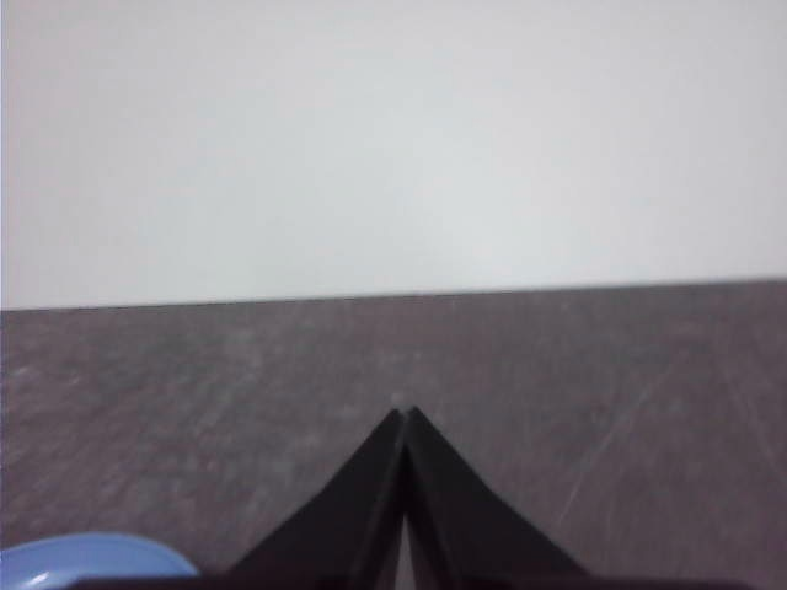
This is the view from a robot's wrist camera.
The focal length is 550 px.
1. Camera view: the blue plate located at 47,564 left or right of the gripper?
Left
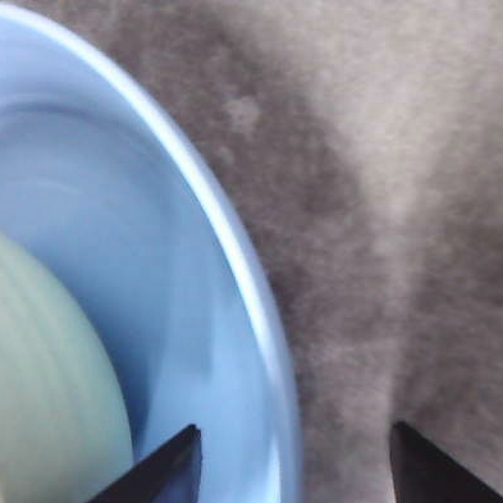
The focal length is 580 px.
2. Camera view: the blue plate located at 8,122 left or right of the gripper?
Left
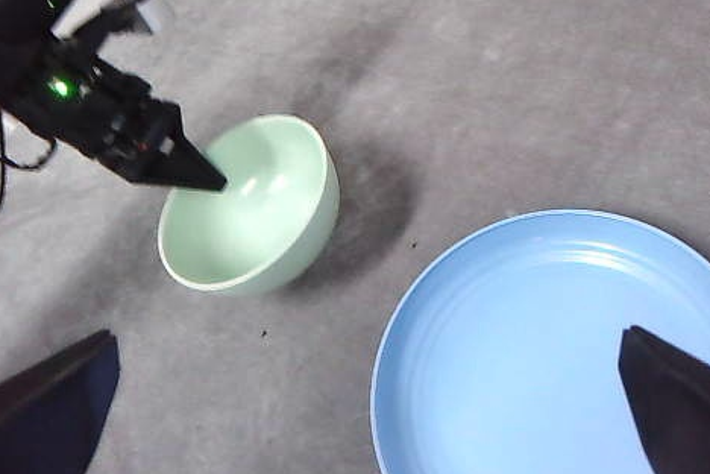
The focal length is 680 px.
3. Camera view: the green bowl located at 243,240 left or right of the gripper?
Left
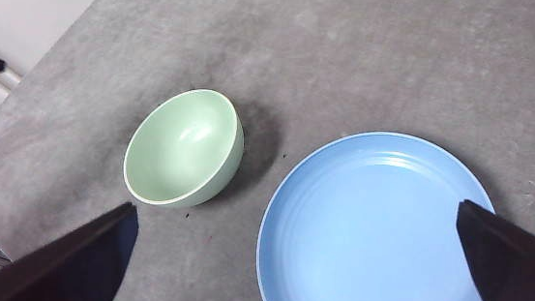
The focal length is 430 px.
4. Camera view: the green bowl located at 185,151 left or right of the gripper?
Left
